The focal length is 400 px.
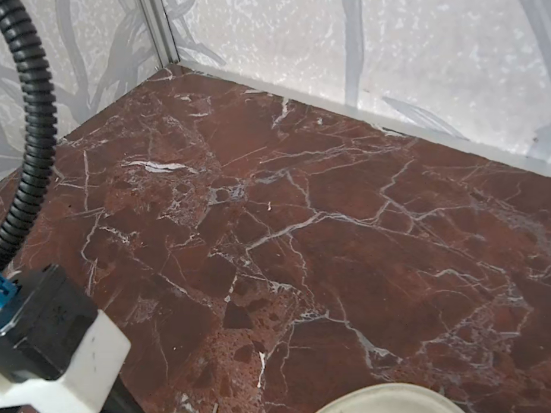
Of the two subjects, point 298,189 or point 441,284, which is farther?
point 298,189

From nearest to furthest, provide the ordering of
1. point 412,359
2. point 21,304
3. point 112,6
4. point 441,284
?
point 21,304 < point 412,359 < point 441,284 < point 112,6

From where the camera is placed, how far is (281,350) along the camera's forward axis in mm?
317

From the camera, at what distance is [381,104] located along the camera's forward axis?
0.531 meters

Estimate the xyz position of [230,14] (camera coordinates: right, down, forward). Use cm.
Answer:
(-7.4, -26.8, 62.1)

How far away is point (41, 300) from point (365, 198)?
343mm

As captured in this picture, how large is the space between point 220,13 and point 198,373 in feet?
1.684

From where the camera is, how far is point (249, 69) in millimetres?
657

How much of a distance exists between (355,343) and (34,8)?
0.637m

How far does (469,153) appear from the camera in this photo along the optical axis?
1.436ft

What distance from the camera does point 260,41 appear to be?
61.0cm

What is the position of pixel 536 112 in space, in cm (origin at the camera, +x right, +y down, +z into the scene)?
(22.8, -7.7, 42.7)

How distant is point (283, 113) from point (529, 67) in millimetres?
246

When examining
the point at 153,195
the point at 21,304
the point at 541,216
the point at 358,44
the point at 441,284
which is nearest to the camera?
the point at 21,304

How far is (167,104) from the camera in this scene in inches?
24.40

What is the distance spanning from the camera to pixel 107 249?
0.420 m

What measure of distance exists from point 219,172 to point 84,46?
38.0 centimetres

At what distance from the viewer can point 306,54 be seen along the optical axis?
567 mm

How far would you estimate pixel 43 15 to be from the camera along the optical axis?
1.946 feet

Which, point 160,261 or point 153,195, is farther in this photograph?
point 153,195

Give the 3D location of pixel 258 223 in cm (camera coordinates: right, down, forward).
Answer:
(-2.1, 1.8, 41.6)

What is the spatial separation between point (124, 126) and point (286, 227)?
1.116 feet
